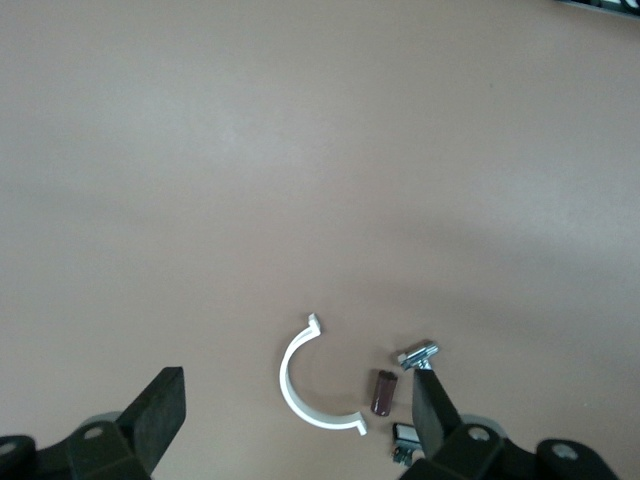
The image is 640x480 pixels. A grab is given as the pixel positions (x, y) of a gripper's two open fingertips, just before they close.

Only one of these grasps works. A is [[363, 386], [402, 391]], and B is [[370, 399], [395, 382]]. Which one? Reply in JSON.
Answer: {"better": "A", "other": "too_narrow"}

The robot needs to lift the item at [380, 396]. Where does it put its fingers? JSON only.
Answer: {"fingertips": [[367, 387], [398, 393]]}

